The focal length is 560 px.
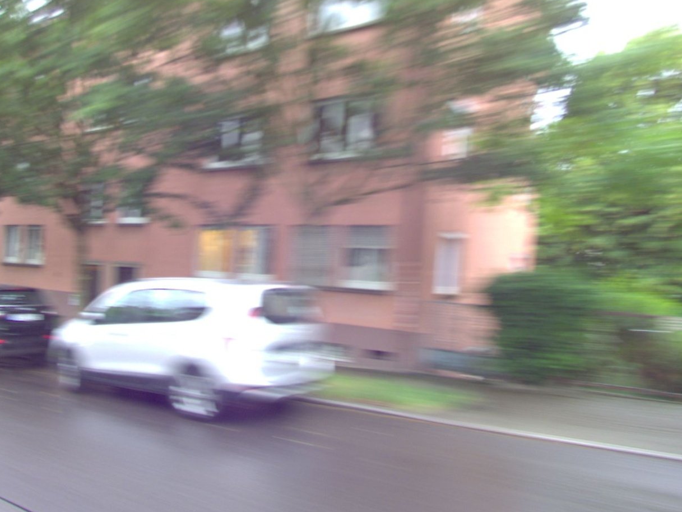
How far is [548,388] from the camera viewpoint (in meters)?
10.6

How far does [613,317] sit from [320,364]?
5.70 metres

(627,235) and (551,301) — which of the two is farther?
(627,235)

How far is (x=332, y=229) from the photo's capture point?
13.1 metres

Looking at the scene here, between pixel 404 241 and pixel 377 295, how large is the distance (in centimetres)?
128

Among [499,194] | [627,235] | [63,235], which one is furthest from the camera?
[627,235]

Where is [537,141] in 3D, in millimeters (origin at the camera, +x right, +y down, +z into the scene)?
(2825, -1626, 8817)

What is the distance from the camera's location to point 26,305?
9.58 meters

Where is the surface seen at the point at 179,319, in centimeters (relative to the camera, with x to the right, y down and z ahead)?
(-195, 74, 652)

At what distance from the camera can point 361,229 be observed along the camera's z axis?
42.1 feet

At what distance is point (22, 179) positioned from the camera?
11.9 m

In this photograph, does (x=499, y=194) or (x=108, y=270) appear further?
(x=108, y=270)

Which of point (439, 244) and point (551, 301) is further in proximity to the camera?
point (439, 244)

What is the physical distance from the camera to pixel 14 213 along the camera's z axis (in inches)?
754

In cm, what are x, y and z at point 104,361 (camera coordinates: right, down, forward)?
(-322, 140, 721)

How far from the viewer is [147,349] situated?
6.74m

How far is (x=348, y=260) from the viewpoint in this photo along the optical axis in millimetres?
13076

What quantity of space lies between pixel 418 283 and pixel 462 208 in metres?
2.64

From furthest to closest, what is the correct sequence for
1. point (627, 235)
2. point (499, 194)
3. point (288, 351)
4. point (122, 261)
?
point (627, 235) > point (122, 261) > point (499, 194) > point (288, 351)

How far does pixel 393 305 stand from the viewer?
12263 mm

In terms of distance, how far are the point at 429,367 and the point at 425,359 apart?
0.54ft

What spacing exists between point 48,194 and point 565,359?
11298 millimetres

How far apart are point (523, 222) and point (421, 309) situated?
30.9 ft
